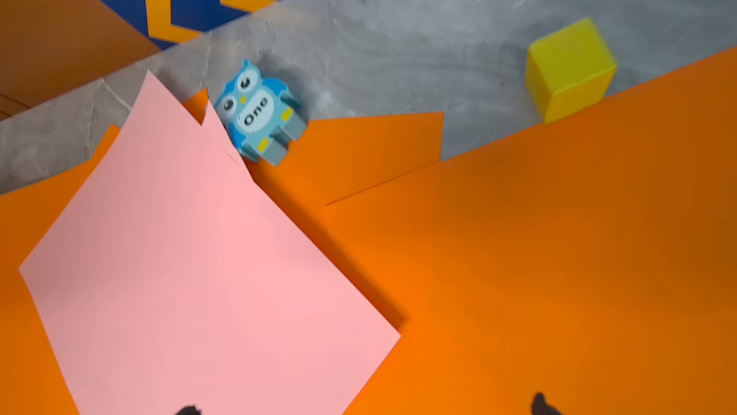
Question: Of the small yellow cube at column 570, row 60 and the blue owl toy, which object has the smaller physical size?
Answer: small yellow cube

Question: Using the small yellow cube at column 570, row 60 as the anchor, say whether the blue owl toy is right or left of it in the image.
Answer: left

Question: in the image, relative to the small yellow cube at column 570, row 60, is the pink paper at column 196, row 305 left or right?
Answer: left

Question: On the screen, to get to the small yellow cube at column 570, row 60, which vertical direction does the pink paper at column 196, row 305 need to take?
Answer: up

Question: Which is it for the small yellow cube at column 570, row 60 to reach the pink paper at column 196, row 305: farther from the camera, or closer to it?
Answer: farther

